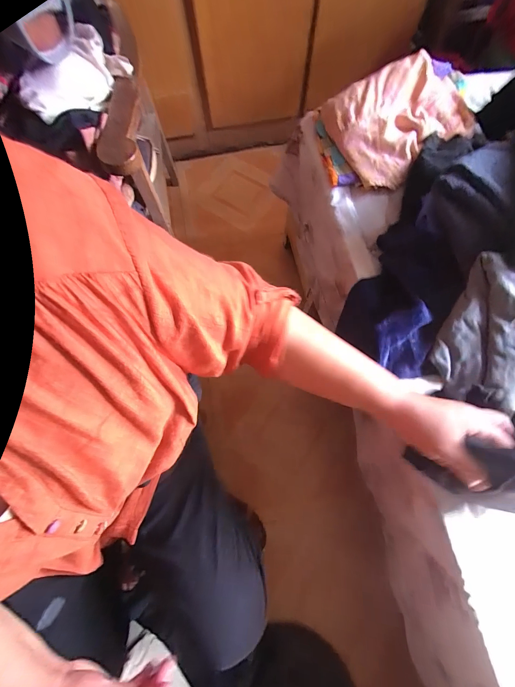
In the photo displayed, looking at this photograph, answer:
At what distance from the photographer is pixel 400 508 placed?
0.547 metres

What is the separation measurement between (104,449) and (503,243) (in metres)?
0.596

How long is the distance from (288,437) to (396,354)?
580 mm

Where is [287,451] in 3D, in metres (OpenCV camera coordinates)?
(0.101, 0.360, 0.942)

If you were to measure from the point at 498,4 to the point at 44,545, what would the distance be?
161.0 cm

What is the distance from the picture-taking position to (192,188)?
3.550 ft

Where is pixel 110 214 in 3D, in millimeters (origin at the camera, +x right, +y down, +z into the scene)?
(-91, -80, 175)

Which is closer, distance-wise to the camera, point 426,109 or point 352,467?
point 426,109

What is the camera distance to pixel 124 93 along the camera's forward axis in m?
0.522

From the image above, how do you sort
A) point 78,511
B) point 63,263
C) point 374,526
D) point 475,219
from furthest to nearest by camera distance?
1. point 374,526
2. point 475,219
3. point 78,511
4. point 63,263

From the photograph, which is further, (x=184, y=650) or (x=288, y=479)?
(x=288, y=479)

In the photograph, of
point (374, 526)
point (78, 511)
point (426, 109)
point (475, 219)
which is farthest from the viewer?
point (374, 526)

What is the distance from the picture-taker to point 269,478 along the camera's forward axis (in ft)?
3.008

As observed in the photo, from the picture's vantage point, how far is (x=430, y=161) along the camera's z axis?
57.8 cm

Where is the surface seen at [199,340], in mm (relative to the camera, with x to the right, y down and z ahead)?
(-55, -2, 266)

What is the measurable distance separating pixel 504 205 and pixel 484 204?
2.5cm

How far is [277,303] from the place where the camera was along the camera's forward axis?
0.350 metres

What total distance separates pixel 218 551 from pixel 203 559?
0.024 m

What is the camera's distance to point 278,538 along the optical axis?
805 millimetres

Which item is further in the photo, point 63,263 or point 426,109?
point 426,109

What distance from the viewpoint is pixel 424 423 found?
0.994 ft

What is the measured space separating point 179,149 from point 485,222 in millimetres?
1078

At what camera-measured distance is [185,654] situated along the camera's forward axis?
63.4 centimetres
